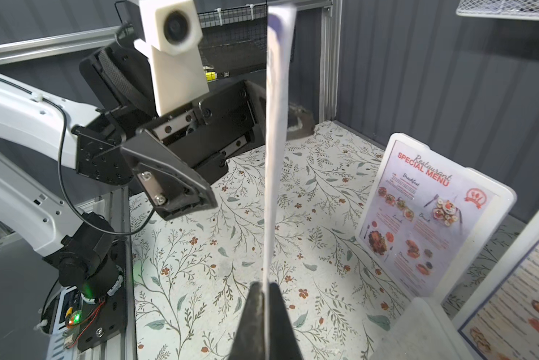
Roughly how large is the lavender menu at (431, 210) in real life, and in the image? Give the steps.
Physical size ≈ 21.1 cm
Edge pixels: (395, 282), (456, 162)
Apparent size = √((456 - 395)² + (282 - 162)²) = 135 px
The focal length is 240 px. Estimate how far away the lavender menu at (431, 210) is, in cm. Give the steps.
Depth = focal length × physical size / apparent size = 240 × 21.1 / 135 = 37.5 cm
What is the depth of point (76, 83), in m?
0.55
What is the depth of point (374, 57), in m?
0.70
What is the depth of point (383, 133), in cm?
76.0
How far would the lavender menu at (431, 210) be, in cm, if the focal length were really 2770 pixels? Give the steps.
Depth = focal length × physical size / apparent size = 2770 × 21.1 / 135 = 432.9 cm
